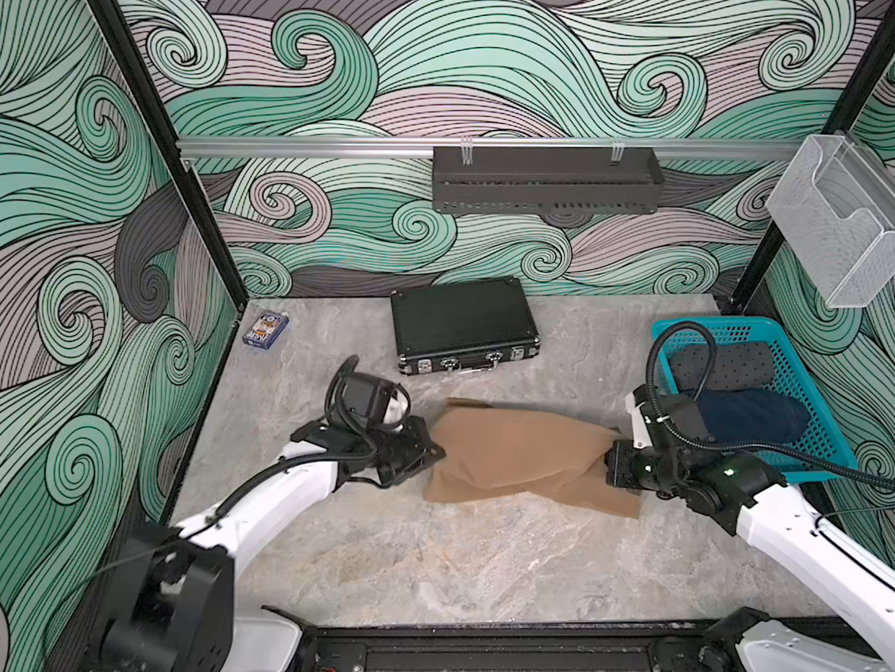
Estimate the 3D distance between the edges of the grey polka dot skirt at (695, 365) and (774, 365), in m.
0.15
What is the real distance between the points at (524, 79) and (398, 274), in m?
0.50
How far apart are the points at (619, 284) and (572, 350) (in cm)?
23.9
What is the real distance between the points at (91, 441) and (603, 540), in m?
0.82
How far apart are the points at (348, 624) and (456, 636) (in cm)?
16.6
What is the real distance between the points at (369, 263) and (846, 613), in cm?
103.9
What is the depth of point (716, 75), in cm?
88.9
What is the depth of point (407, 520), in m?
0.91
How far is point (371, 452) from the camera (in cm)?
63.6
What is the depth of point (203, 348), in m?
1.12
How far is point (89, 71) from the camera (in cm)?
78.5
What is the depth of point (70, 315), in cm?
74.9
